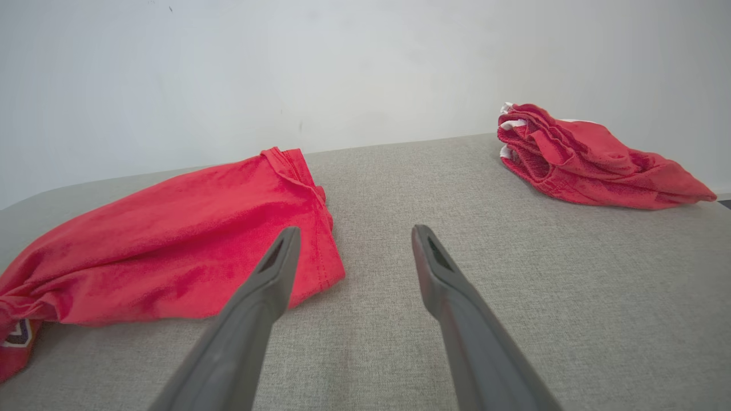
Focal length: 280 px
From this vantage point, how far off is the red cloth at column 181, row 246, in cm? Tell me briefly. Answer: About 20.9 cm from the camera.
